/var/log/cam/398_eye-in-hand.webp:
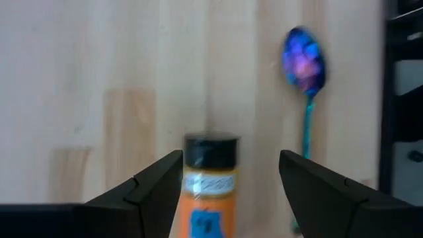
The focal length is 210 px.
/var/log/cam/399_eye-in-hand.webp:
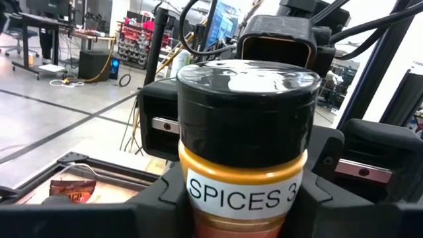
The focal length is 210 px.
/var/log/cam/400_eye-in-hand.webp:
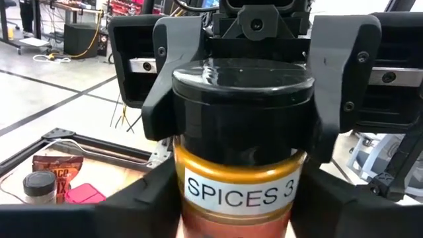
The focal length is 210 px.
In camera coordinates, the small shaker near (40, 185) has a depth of 0.354 m.
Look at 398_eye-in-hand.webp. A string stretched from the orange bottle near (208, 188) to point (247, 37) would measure 0.138 m.
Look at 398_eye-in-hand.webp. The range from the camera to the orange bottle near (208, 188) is 0.152 m.
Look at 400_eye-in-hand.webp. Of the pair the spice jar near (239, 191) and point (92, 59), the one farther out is point (92, 59).
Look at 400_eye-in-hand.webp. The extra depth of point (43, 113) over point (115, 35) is 2.130 m.
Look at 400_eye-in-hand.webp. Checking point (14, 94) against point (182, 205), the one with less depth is point (182, 205).
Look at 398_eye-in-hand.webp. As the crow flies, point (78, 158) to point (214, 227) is 0.125 m.
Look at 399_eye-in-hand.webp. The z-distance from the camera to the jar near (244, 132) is 0.056 m.
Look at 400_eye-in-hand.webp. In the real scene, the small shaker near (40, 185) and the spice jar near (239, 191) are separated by 0.424 m, point to point.
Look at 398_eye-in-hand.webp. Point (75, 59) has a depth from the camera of 0.174 m.
